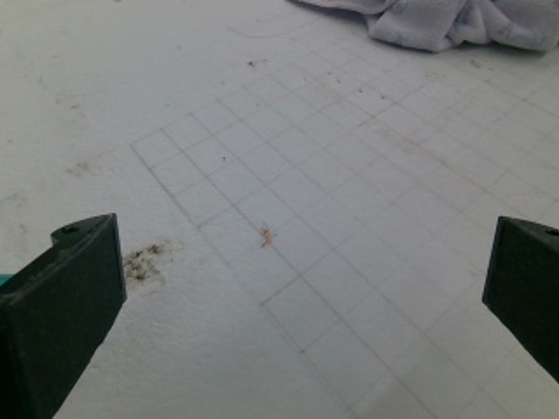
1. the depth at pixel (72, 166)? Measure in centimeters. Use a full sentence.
The distance between the lens and pixel (72, 166) is 19.5 centimeters.
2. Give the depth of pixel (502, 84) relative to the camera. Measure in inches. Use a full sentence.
Looking through the camera, pixel (502, 84) is about 9.2 inches away.
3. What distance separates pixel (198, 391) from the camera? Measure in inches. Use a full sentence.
Seen from the camera, pixel (198, 391) lies at a depth of 5.1 inches.
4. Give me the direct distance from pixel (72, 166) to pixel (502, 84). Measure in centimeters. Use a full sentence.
The estimated distance from pixel (502, 84) to pixel (72, 166) is 25.4 centimeters.
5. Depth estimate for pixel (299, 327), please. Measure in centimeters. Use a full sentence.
In this image, the depth of pixel (299, 327) is roughly 14.4 centimeters.
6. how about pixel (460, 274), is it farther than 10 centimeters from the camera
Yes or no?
Yes.
